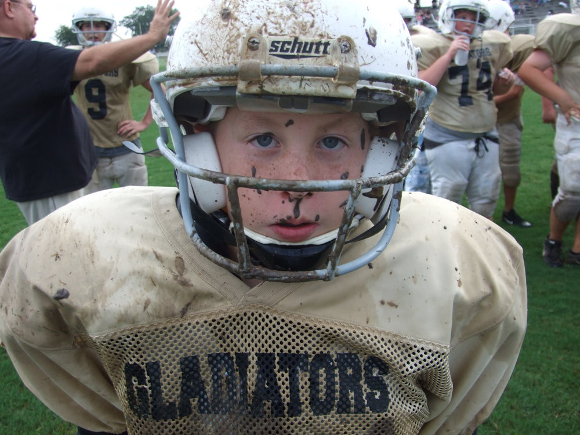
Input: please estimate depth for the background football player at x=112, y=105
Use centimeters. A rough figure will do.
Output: 430
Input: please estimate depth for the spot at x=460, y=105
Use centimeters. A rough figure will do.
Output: 388
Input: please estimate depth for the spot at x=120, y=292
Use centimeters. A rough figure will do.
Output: 199
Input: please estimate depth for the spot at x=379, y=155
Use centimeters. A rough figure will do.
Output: 200
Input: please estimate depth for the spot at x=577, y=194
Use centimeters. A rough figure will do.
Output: 379
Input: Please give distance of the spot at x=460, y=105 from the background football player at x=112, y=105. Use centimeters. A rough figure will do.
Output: 168
